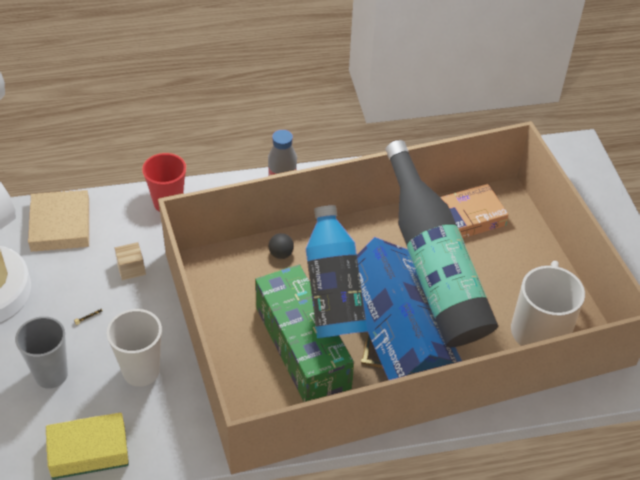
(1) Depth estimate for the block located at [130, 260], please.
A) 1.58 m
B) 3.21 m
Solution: A
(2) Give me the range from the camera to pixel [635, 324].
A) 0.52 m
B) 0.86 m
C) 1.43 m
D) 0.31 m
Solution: C
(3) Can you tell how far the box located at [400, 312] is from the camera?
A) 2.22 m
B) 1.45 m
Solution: B
